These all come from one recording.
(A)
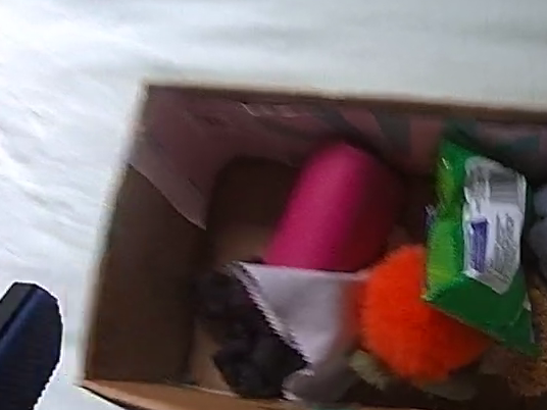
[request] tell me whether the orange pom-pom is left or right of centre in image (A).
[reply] Right.
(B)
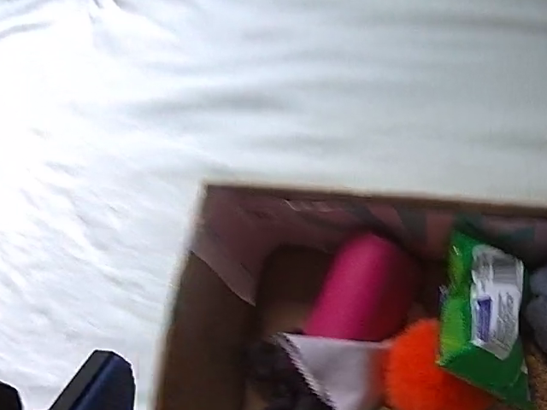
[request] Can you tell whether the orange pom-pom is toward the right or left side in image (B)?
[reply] Right.
